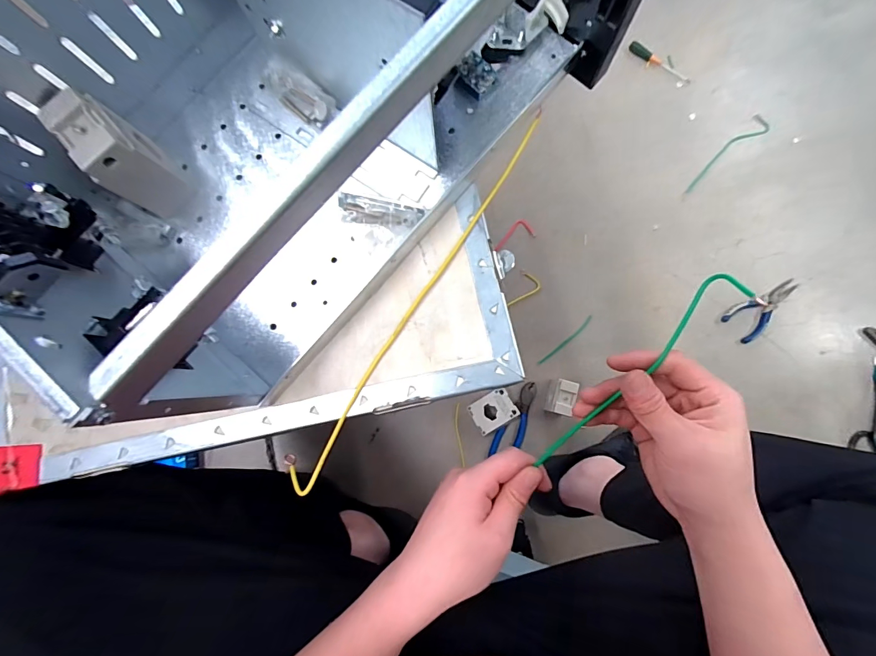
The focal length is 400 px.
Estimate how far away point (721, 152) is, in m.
0.824
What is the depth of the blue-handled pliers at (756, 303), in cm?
77.9
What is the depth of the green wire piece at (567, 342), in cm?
80.1
